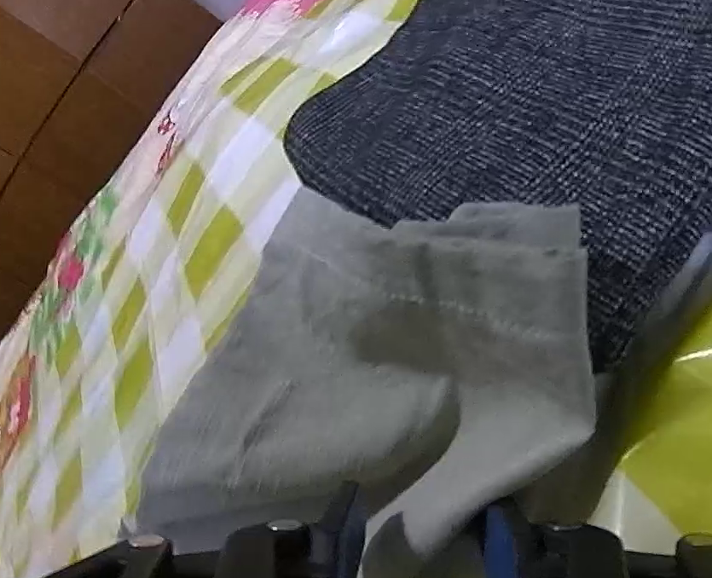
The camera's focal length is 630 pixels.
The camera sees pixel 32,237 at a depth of 2.195 m.
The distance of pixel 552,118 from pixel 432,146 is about 0.039 m.
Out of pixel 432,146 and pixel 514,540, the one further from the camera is pixel 432,146.
